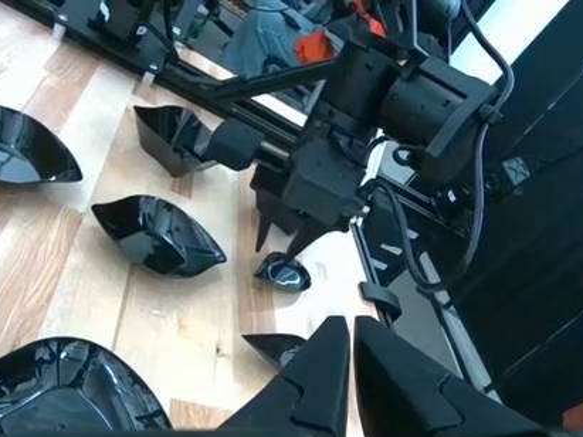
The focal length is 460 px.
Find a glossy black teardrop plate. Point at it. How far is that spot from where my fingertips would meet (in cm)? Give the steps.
Where the fingertips would meet: at (353, 340), depth ≈ 11.0 cm
Glossy black teardrop plate: at (160, 236), depth ≈ 36.7 cm
Forward = object depth − fingertip depth = 36.7 − 11.0 = 25.7 cm
Right of the fingertips ≈ -13.0 cm
Down from the fingertips ≈ -3.8 cm
Straight-line distance = √(forward² + right² + down²) = √(25.7² + (-13.0)² + (-3.8)²) = 29.1 cm
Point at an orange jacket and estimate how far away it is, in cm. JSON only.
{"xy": [312, 48], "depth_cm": 194.0}
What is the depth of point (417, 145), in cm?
33.8
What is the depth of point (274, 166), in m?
0.397
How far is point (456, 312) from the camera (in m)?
2.531
